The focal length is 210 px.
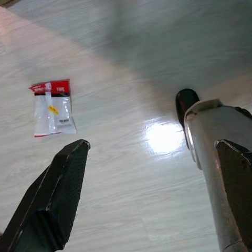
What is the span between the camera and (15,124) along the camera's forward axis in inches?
27.28

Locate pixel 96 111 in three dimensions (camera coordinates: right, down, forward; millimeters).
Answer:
(-86, -45, 644)

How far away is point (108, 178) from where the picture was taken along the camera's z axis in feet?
2.284

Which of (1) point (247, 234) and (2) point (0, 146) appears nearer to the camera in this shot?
(1) point (247, 234)

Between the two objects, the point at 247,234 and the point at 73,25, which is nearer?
the point at 247,234

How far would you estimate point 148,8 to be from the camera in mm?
552

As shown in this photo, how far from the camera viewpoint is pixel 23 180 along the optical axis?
74.0cm

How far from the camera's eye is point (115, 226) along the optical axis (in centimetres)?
74.0

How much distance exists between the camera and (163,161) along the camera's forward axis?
2.170 feet

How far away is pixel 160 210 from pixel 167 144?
231 millimetres

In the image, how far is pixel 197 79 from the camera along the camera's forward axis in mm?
584

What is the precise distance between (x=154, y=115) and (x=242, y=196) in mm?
552

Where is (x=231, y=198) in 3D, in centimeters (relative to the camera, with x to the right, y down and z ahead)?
(4.7, 3.3, 9.3)

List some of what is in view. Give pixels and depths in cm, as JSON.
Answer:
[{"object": "pale wood-look floor", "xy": [127, 63], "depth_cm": 60.3}, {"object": "small red-and-white plastic packet", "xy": [52, 107], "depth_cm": 65.3}]

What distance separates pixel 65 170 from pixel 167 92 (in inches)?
21.92

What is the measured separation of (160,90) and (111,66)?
6.11 inches

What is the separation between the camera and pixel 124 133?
653 millimetres

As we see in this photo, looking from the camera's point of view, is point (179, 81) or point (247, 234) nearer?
point (247, 234)
